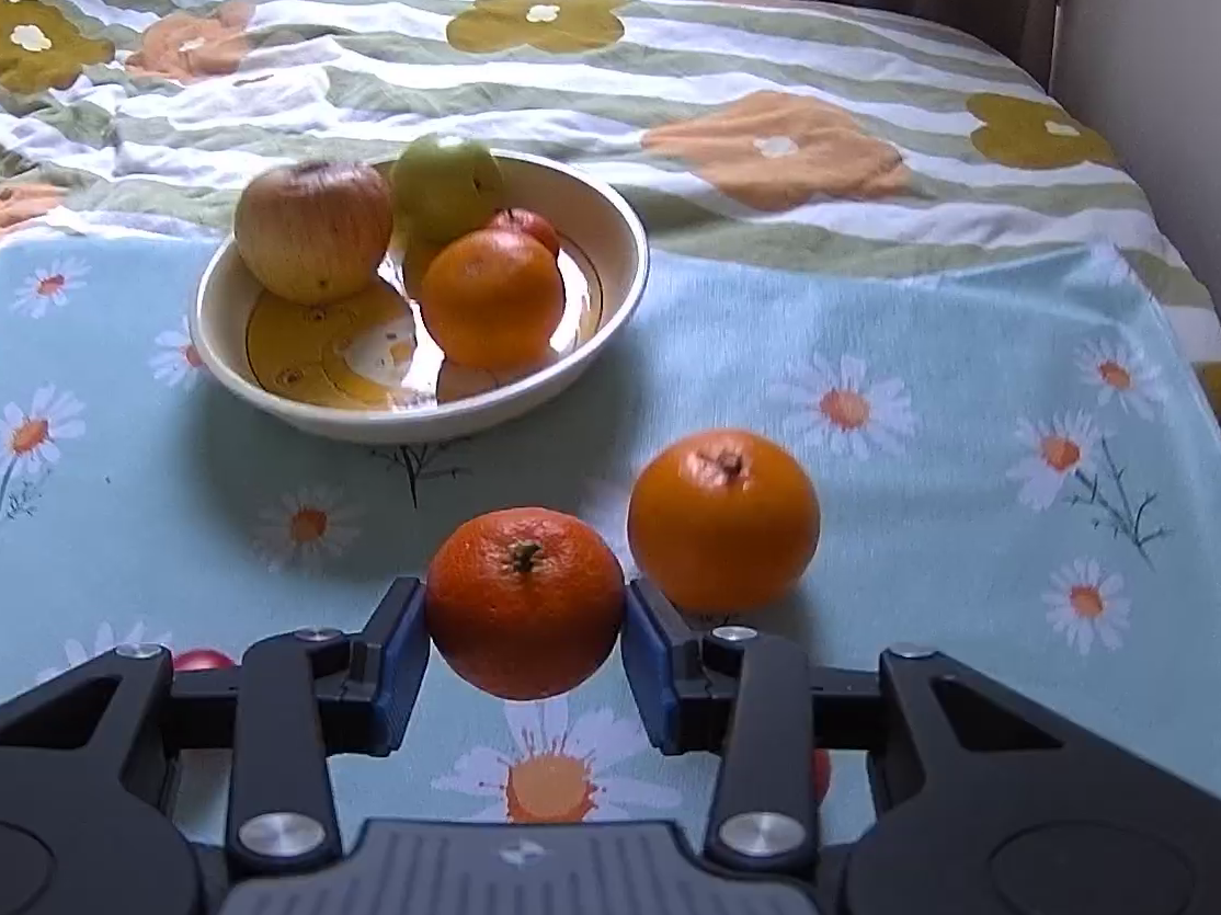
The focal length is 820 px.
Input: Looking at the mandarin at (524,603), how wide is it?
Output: 0.03 m
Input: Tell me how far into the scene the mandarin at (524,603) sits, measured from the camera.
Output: 0.13 m
